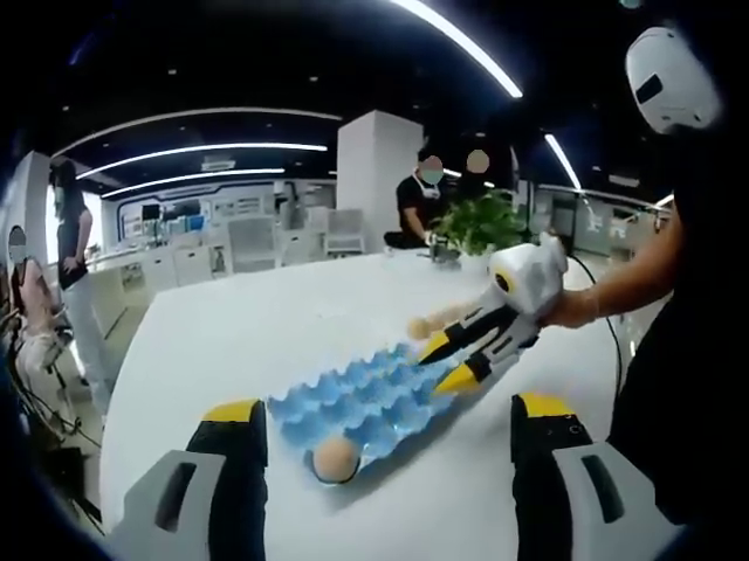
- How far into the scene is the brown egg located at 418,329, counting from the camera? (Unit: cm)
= 42.0
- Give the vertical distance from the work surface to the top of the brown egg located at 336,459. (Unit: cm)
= 4.9
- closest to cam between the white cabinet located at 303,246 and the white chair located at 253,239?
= white chair
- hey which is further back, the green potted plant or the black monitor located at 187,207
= black monitor
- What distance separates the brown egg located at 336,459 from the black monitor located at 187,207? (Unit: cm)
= 601.6
